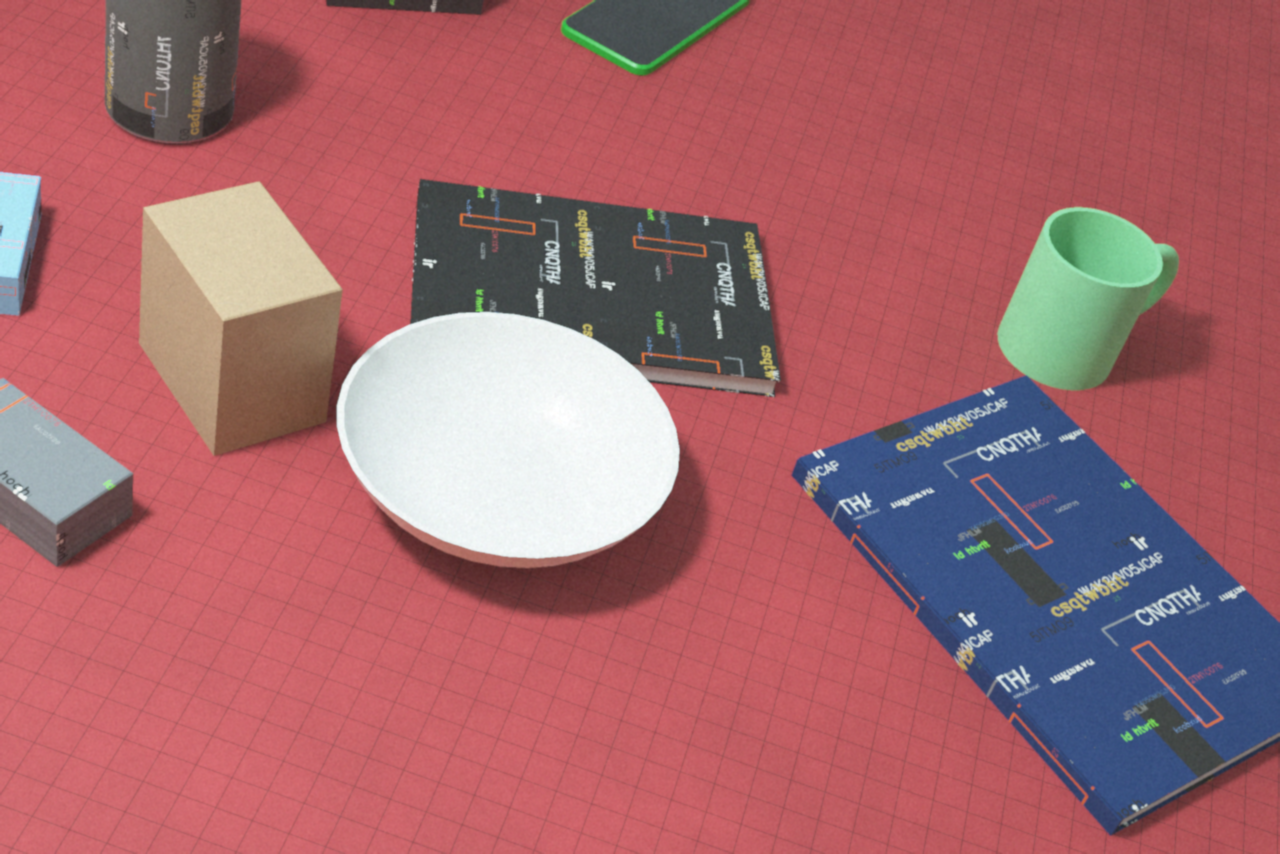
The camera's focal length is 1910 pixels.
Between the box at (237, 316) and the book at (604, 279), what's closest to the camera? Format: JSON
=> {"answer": "box"}
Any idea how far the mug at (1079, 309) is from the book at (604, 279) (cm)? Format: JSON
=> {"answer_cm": 26.7}
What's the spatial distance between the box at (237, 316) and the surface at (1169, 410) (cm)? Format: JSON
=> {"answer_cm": 55.0}
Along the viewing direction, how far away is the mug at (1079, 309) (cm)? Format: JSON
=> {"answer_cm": 107.0}
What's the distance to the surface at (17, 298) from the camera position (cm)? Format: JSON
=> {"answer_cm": 97.0}
